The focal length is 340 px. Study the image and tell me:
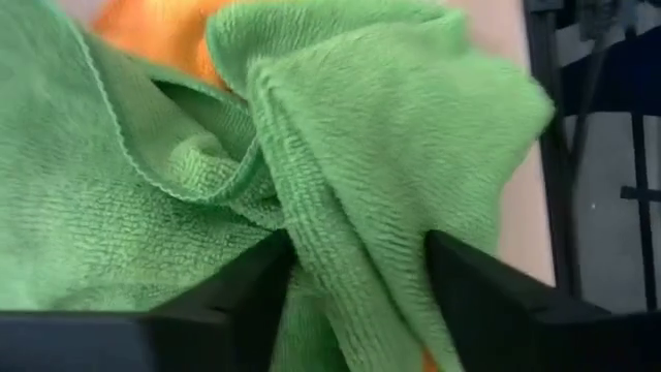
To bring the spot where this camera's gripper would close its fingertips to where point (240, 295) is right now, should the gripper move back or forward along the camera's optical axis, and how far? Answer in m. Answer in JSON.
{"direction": "back", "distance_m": 0.046}

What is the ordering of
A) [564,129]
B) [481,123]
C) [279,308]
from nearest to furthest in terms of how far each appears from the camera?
[279,308]
[481,123]
[564,129]

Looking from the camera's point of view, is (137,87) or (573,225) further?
(573,225)

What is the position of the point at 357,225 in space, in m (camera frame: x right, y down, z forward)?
(0.007, 0.010, 0.095)

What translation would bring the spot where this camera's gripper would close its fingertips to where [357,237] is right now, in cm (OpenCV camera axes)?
(-0.3, -0.5, -1.2)

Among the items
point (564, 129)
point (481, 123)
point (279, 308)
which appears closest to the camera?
point (279, 308)

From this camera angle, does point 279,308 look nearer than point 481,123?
Yes

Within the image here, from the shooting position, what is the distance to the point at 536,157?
19.6cm

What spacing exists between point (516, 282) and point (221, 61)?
0.114 meters

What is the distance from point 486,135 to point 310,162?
2.68 inches

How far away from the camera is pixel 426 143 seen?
109 mm

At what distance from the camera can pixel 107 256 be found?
104mm

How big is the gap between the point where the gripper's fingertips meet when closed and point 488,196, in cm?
4.7

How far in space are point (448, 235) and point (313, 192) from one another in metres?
0.043

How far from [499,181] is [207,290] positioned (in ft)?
0.336

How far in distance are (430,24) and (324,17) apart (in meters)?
0.040

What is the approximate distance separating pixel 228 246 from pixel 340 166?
50mm

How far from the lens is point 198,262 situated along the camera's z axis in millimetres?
110

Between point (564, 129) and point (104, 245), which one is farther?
point (564, 129)

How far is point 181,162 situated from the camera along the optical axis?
109mm

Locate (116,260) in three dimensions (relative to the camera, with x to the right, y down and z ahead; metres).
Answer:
(-0.068, 0.023, 0.104)

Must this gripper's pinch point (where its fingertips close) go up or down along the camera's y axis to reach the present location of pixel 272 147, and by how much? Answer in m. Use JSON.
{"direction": "up", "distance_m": 0.030}

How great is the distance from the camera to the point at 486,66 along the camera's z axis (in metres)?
0.129

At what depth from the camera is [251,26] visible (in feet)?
0.392

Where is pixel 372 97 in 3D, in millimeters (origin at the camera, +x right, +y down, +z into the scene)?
(12, -28, 101)

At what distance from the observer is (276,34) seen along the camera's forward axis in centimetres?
12.4

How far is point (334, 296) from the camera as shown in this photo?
96 mm
